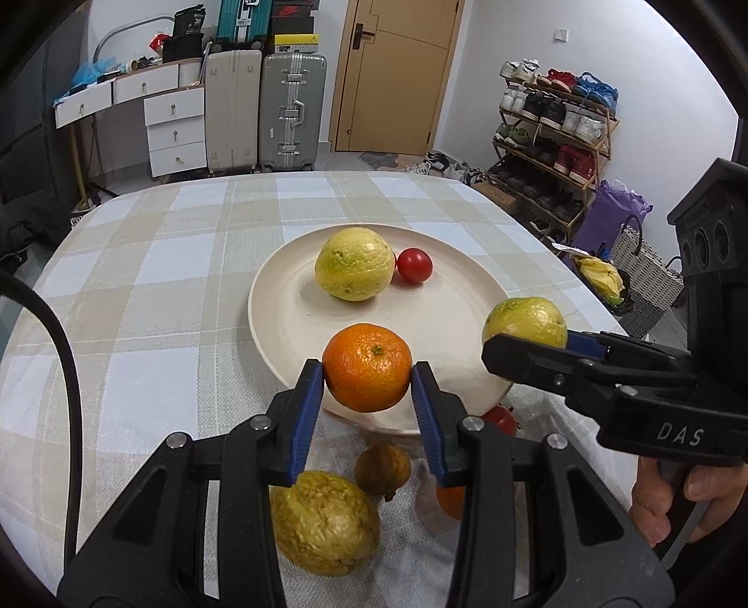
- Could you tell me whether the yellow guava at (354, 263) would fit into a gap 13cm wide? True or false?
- true
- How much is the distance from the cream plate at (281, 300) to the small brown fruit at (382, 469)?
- 16.1cm
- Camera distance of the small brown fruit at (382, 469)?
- 13.4cm
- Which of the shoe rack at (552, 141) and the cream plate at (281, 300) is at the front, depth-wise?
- the cream plate
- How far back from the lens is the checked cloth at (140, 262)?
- 25.8cm
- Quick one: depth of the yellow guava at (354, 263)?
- 22.3cm
